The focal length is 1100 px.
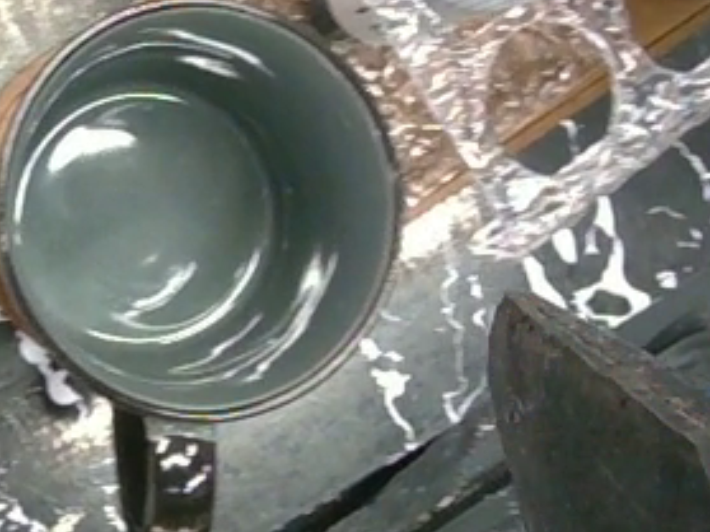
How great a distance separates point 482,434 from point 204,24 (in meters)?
0.198

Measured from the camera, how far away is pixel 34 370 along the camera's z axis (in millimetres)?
330

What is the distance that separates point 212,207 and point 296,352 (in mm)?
75

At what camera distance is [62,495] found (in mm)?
333

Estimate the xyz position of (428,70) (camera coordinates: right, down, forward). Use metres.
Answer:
(0.016, -0.045, 0.256)

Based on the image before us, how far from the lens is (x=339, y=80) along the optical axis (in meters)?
0.241

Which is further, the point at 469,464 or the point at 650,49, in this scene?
the point at 469,464

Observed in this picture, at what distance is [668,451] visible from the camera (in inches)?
4.09

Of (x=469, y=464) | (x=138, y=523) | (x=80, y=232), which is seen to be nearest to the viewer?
(x=138, y=523)

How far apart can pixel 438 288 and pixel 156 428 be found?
160mm

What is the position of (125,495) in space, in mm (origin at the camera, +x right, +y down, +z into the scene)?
(-54, 54, 257)

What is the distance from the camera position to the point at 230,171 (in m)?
0.312

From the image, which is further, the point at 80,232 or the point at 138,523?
the point at 80,232

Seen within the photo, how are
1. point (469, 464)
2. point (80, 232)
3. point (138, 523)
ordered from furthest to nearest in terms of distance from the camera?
point (469, 464) > point (80, 232) > point (138, 523)

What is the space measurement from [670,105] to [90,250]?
155 millimetres

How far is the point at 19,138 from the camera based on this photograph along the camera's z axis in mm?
215

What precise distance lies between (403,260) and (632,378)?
259 mm

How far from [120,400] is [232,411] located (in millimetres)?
24

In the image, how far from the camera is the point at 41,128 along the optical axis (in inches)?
10.45

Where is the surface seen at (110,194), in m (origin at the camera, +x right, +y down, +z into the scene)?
(-0.069, -0.020, 0.303)

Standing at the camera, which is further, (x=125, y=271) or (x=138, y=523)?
(x=125, y=271)

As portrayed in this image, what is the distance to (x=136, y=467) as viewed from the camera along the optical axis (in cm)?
24.7

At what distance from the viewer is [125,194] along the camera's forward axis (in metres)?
0.304
